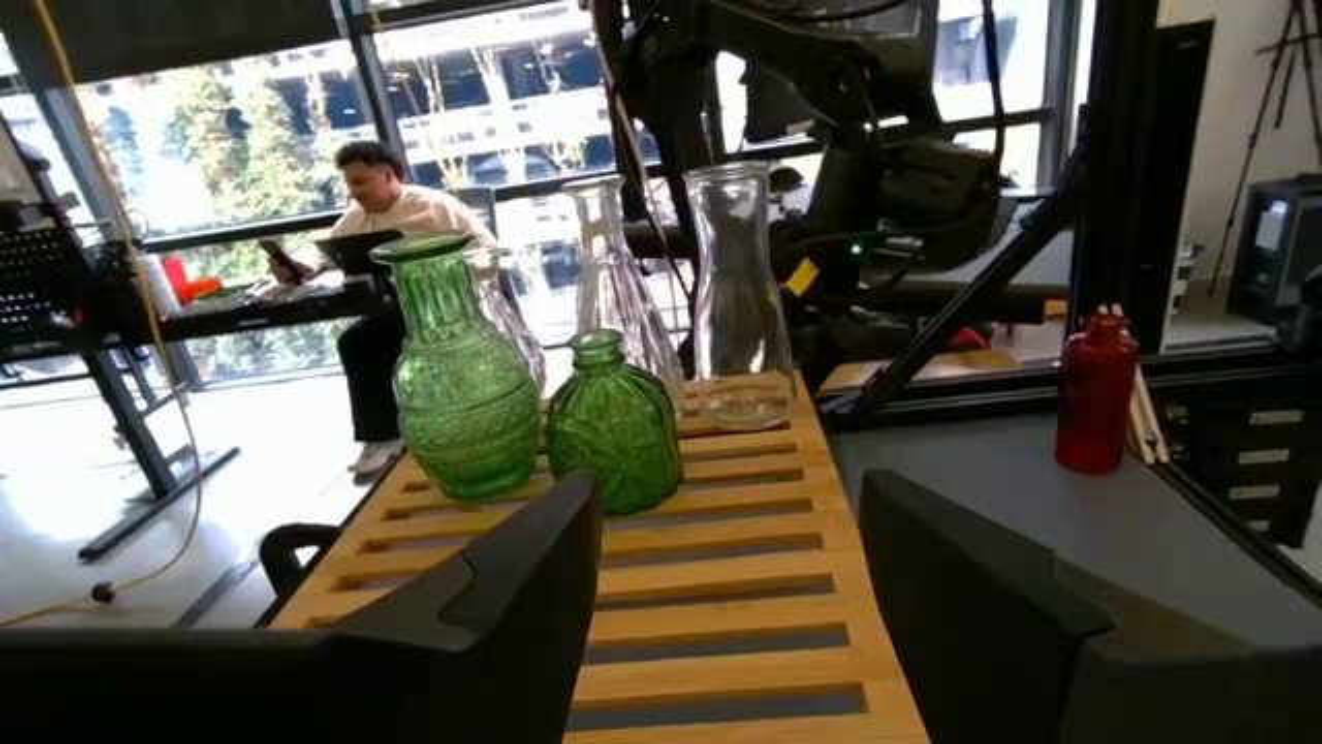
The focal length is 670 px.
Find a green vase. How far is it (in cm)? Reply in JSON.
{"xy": [465, 391], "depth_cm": 32.5}
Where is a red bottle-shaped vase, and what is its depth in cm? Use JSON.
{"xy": [1099, 362], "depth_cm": 55.3}
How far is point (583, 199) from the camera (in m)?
0.363
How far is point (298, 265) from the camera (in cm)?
219.9
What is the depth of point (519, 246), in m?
3.263
